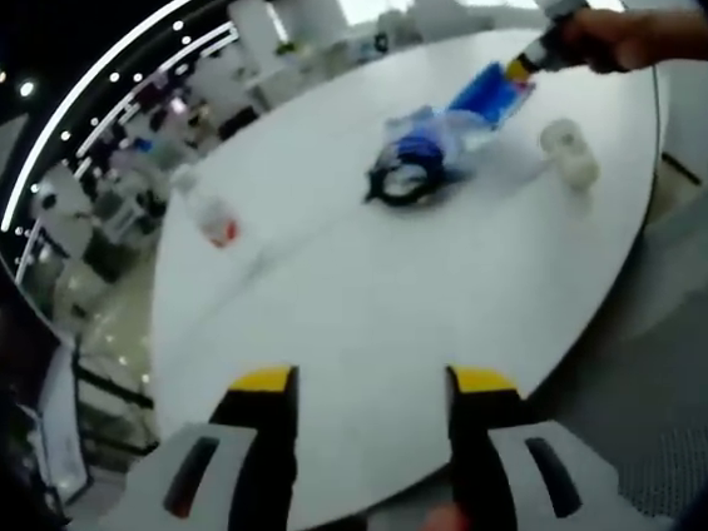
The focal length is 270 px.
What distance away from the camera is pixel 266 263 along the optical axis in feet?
1.196

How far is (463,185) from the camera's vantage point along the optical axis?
31.9cm

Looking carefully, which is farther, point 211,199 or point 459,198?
point 459,198

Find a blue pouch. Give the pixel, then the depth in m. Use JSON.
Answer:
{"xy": [490, 93], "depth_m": 0.267}

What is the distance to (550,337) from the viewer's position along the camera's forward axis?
180mm

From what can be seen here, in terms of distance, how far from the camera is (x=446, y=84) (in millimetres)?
552

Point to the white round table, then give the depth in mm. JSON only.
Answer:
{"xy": [371, 289], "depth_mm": 279}

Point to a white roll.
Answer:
(568, 152)

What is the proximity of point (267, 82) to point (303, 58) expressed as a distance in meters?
0.479

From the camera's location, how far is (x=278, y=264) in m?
0.353

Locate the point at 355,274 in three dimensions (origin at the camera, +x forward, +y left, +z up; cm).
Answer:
(29.8, -0.1, -1.0)

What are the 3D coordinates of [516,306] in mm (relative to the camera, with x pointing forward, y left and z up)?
(210, -149, -39)

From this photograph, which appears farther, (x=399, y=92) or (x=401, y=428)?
(x=399, y=92)

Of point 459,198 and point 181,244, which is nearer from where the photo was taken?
point 459,198

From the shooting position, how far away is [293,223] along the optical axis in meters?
0.394

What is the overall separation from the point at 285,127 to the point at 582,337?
2.755 feet

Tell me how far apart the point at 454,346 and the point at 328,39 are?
3.610m

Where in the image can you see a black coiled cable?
[402,184]

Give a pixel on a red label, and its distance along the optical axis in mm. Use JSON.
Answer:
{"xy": [216, 221], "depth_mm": 292}

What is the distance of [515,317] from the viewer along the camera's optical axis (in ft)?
0.672

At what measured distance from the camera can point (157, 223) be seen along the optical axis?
238.0cm

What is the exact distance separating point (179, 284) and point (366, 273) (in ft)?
1.212
